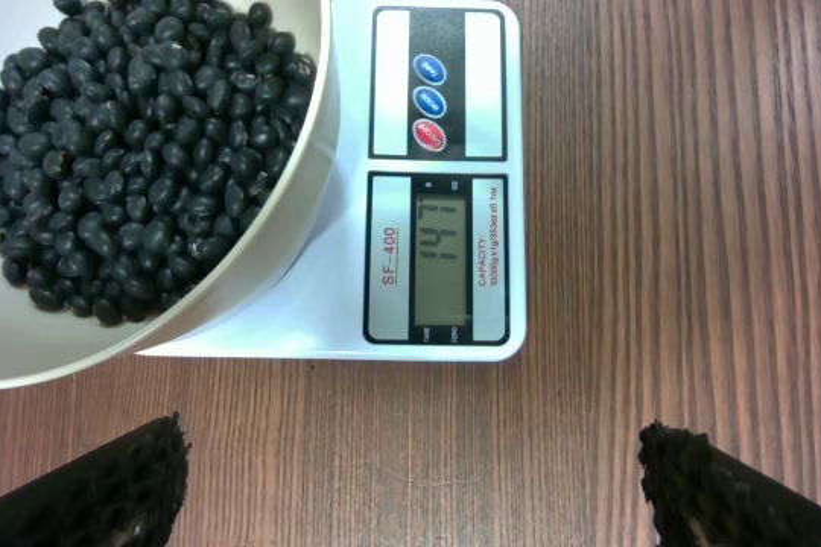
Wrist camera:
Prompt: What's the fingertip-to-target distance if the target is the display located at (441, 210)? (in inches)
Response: approx. 5 inches

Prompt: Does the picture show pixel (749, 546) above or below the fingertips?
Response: below

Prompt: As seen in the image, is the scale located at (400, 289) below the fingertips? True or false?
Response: false

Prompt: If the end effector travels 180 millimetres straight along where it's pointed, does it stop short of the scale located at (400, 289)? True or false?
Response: false

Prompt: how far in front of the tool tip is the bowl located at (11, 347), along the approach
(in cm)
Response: approx. 5 centimetres

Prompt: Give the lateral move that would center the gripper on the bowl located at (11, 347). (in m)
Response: left by 0.12 metres

